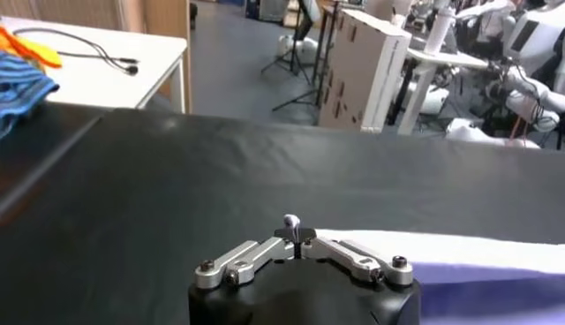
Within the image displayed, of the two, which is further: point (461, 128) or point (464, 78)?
point (464, 78)

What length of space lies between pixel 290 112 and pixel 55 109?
208.5 centimetres

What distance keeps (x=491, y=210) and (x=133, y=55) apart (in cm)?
92.3

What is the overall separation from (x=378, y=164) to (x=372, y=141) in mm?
76

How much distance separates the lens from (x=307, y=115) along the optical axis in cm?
252.0

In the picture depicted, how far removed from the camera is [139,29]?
181.8 centimetres

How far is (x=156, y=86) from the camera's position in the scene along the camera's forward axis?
74.9 cm

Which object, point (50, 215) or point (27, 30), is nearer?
point (50, 215)

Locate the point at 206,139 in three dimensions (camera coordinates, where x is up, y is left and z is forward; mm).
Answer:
(41, 132, 497)

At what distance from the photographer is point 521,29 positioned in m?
1.676

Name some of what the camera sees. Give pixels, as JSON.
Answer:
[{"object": "shirt", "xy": [460, 255]}]

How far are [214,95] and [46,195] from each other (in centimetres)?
238.4

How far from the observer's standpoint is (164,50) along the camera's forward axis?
902 millimetres

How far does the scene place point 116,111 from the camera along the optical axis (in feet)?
1.757

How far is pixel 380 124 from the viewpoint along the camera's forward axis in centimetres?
138.3

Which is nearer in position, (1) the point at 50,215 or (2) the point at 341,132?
(1) the point at 50,215

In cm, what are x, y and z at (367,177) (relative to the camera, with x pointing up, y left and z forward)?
(-2.3, -13.7, 46.9)

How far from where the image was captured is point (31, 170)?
38.4 cm
